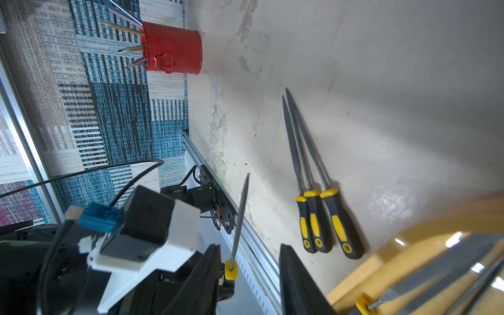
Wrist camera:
Question: How much space is there between your fingertips and the blade at (286, 110)? Answer in mm. Roughly is fine. Answer in a sentence.
Answer: The blade at (286, 110) lies roughly 167 mm from the fingertips.

